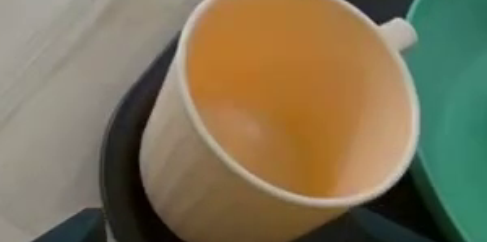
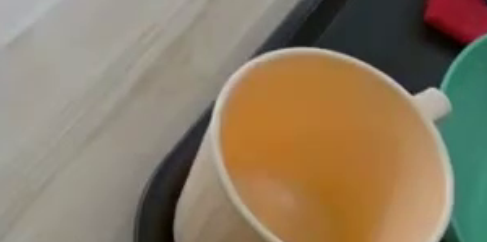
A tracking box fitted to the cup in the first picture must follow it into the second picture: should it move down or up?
Down.
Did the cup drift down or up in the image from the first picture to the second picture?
Down.
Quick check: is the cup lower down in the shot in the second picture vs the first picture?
Yes.
